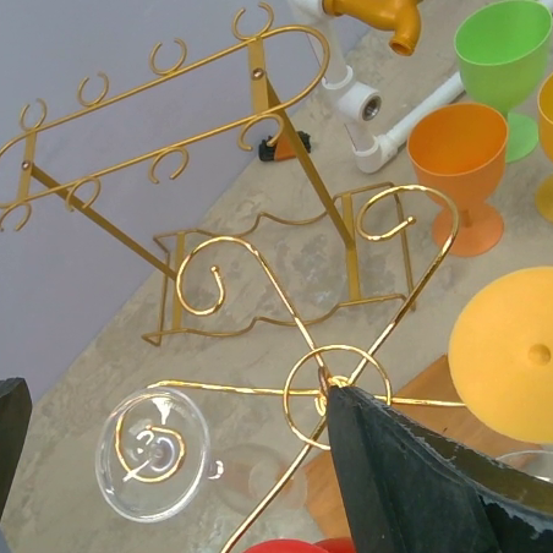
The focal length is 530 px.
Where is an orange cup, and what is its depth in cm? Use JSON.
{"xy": [460, 136], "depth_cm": 51.1}
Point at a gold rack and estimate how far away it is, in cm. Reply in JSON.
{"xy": [269, 108], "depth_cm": 37.9}
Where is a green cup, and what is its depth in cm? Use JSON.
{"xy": [503, 34], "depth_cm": 53.3}
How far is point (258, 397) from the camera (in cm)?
63.7
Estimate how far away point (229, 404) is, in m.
0.651
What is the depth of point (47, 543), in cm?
68.5
